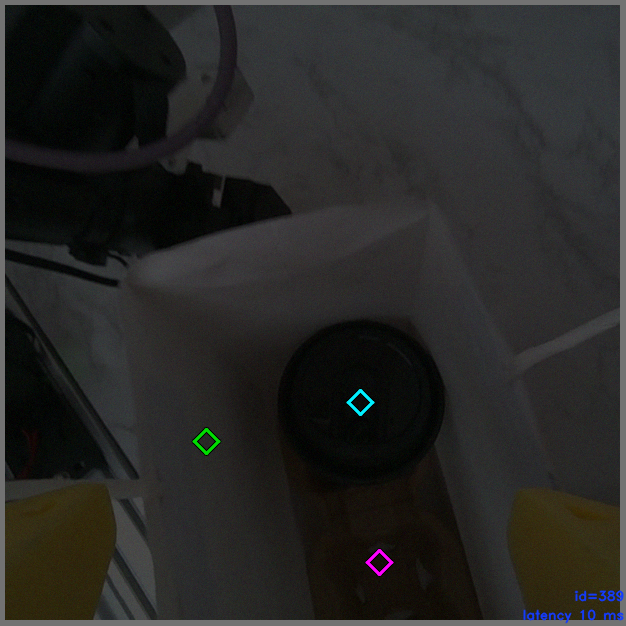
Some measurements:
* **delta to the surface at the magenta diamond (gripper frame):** Right 51 millimeters, down 256 millimeters and forward 188 millimeters.
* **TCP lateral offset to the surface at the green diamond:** Left 45 millimeters.
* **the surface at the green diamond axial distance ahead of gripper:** 102 millimeters.
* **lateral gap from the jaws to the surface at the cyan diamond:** Right 24 millimeters.
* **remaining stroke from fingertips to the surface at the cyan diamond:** 143 millimeters.
